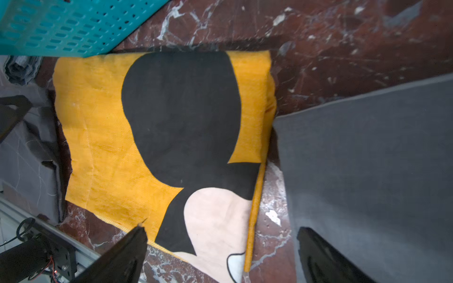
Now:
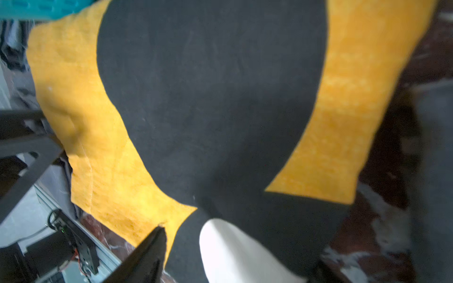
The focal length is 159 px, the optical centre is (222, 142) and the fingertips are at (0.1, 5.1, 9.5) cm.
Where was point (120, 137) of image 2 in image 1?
[126, 142]
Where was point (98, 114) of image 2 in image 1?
[112, 124]
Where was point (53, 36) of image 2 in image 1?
[82, 69]
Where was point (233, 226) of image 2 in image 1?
[212, 188]
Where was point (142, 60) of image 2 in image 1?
[154, 94]
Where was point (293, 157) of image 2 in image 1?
[236, 145]
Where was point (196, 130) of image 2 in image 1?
[186, 136]
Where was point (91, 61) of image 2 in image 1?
[116, 91]
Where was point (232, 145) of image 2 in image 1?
[208, 146]
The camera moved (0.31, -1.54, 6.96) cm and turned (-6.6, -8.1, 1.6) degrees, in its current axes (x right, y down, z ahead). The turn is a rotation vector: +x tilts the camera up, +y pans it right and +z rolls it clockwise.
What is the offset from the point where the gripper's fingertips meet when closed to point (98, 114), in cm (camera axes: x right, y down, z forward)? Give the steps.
In image 1: (112, 124)
Lens distortion: small
Without the rotation = (112, 124) rotated by (6.6, 8.1, -1.6) degrees = (140, 110)
Parallax in x = 140 - 98 = 42 px
Pixels from centre = 140 - 222 = -82 px
Depth = (focal length · move right - pixels from centre · move ahead) / parallax = (159 · 0.31 - (-82) · 6.96) / 42 = (49.29 - (-570.72)) / 42 = 620.01 / 42 = 14.8 cm
Right of the camera ≈ -11.5 cm
Down from the camera ≈ -2.4 cm
Offset = (right, down, depth) - fingertips = (-11.5, -2.4, 14.8) - (0.1, 5.1, 9.5) = (-11.6, -7.5, 5.3) cm
Would the fingertips close on that exact spot? no
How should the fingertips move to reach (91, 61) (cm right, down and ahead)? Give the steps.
In image 1: (116, 91)
Lens distortion: small
Without the rotation = (116, 91) rotated by (6.6, 8.1, -1.6) degrees = (141, 78)
Parallax in x = 141 - 91 = 50 px
Pixels from centre = 141 - 222 = -81 px
Depth = (focal length · move right - pixels from centre · move ahead) / parallax = (159 · 0.31 - (-81) · 6.96) / 50 = (49.29 - (-563.76)) / 50 = 613.05 / 50 = 12.3 cm
Right of the camera ≈ -10.2 cm
Down from the camera ≈ -5.8 cm
Offset = (right, down, depth) - fingertips = (-10.2, -5.8, 12.3) - (0.1, 5.1, 9.5) = (-10.3, -10.9, 2.8) cm
Would the fingertips close on that exact spot? no
